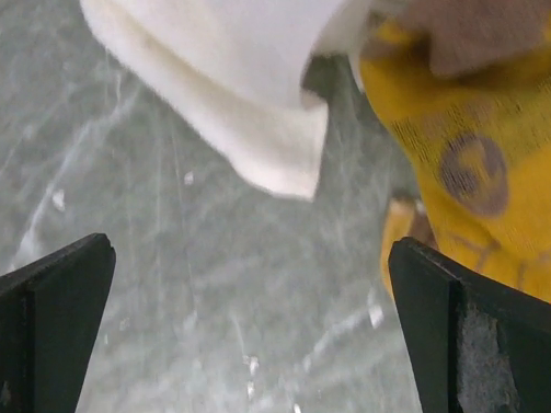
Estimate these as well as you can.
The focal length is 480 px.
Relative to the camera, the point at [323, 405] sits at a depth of 0.29 m.
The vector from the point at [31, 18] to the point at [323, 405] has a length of 0.28 m.
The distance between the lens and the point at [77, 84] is 0.26 m.
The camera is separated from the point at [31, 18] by 0.26 m.
